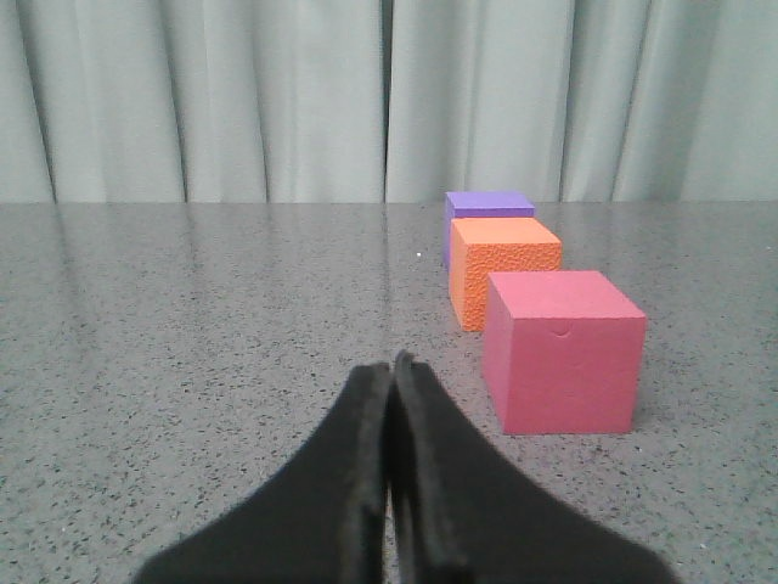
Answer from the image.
Which is closer to where the photo was taken from, the purple cube located at column 471, row 203 or the orange cube located at column 488, row 243?
Answer:
orange cube
How far should the jaws open to grab the pink cube located at column 563, row 333? In mm, please. A rough figure will do. Leave out the unit.
Answer:
80
What's the as-the-crow-flies distance from the orange cube located at column 488, row 243 to the pink cube located at column 563, row 333? In mm, please. A rough figure will do. Leave out the unit.
Answer:
114
What's the camera's distance to the pink cube located at column 563, row 333? In mm, please. A rough figure will do. Leave out the unit.
Answer:
271
